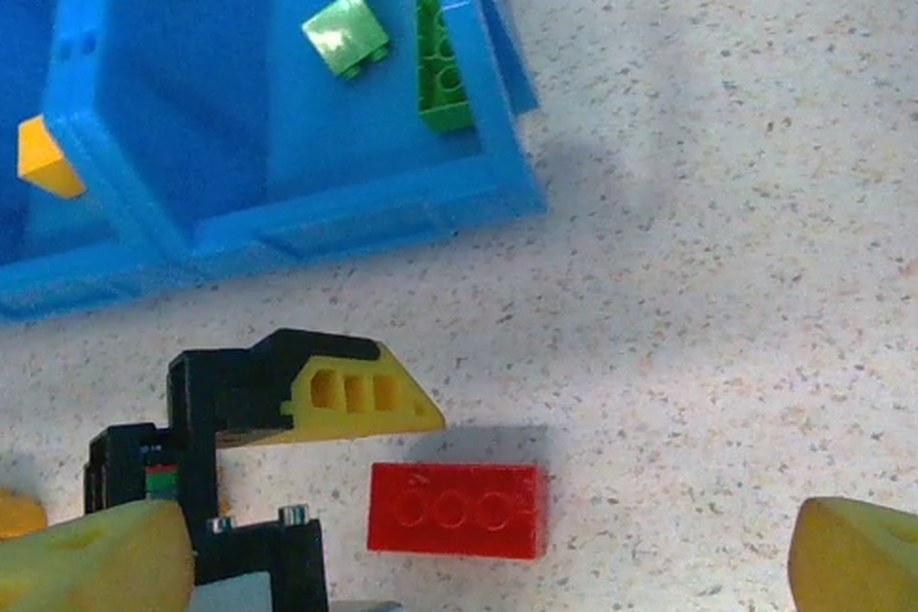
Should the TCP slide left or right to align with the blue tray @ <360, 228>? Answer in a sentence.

Horizontally, the blue tray @ <360, 228> is offset from the gripper to the left.

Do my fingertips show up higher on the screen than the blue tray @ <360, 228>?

No.

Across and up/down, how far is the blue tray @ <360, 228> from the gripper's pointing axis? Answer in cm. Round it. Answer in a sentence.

Aligning the claw with the blue tray @ <360, 228> in the gripper's own frame takes 5 cm left and 4 cm down.

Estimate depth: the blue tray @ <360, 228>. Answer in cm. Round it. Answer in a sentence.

Measured from the camera, the blue tray @ <360, 228> is 29 cm away.

